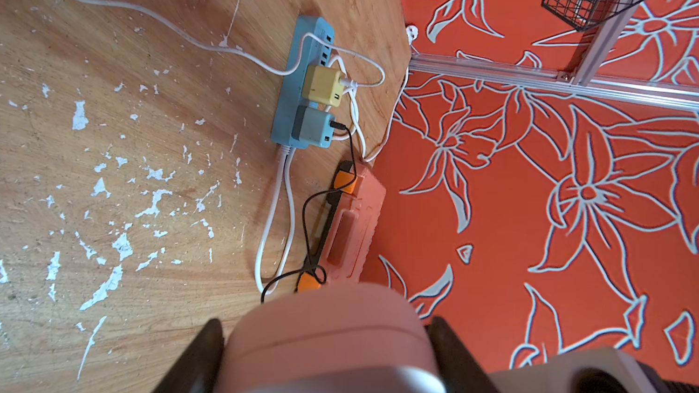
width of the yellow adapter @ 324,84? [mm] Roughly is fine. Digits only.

50

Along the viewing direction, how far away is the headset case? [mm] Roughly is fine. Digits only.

64

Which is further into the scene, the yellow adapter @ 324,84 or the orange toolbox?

orange toolbox

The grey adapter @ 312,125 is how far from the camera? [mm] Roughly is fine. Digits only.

382

